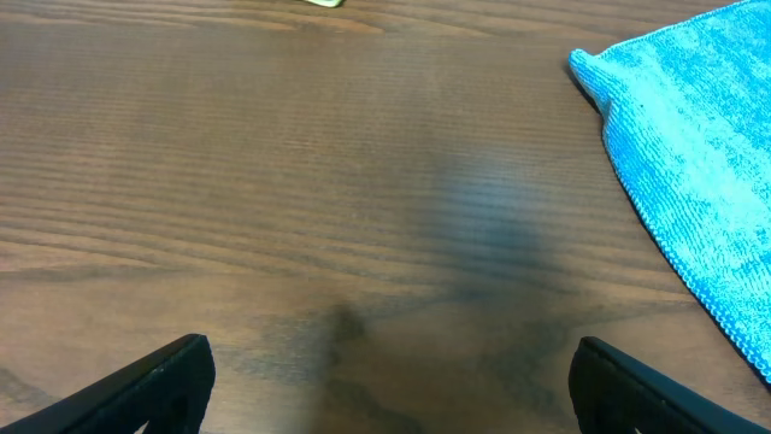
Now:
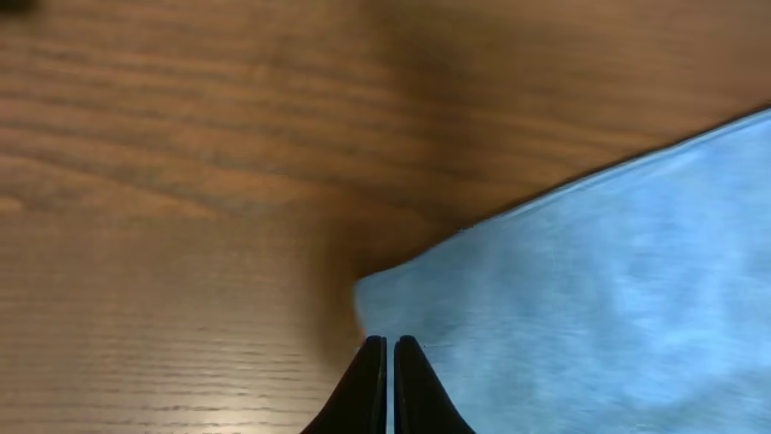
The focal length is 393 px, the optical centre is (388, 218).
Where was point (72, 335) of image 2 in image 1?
[412, 83]
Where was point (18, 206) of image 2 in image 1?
[380, 30]
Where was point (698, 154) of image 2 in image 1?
out of view
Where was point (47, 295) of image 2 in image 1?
[397, 66]
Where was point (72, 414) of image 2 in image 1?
[415, 118]
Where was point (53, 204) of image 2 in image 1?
[398, 29]
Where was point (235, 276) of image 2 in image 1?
[505, 61]
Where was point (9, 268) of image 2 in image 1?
[376, 54]
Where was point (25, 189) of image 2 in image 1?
[383, 24]
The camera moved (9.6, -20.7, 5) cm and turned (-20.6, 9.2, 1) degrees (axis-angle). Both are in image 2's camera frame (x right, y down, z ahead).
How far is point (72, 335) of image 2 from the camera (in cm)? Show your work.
Match in image 1: (412, 83)
Lens distortion: small
Without the rotation = (412, 83) rotated by (20.6, -9.2, -1) degrees = (342, -108)
Shift in y = -108 − 335 = -443 px
Pixels from centre = -108 − 218 = -326 px
Depth = (focal length × move down − pixels from centre × move ahead) / shift = (393 × (-20.7) − (-326) × 5) / (-443) = (-8135.1 − (-1630)) / (-443) = -6505.1 / (-443) = 14.7 cm
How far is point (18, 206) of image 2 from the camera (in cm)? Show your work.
Match in image 1: (380, 30)
Lens distortion: small
Without the rotation = (380, 30) rotated by (20.6, -9.2, -1) degrees = (297, -198)
Shift in y = -198 − 206 = -404 px
Pixels from centre = -198 − 218 = -416 px
Depth = (focal length × move down − pixels from centre × move ahead) / shift = (393 × (-20.7) − (-416) × 5) / (-404) = (-8135.1 − (-2080)) / (-404) = -6055.1 / (-404) = 15.0 cm
